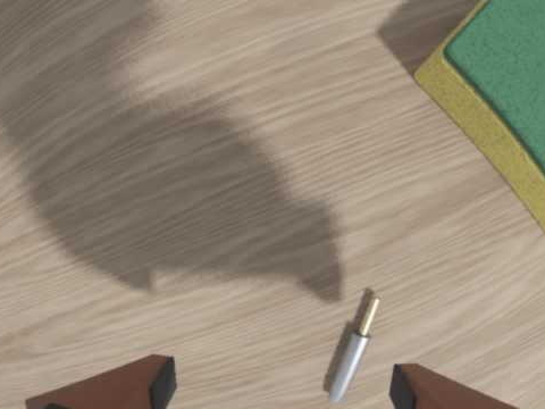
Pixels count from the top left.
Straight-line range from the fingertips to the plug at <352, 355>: 46 mm.
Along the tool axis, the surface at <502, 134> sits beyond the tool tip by 16 mm.
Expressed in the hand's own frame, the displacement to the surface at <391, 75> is 46 mm right, 111 mm up and 43 mm forward.
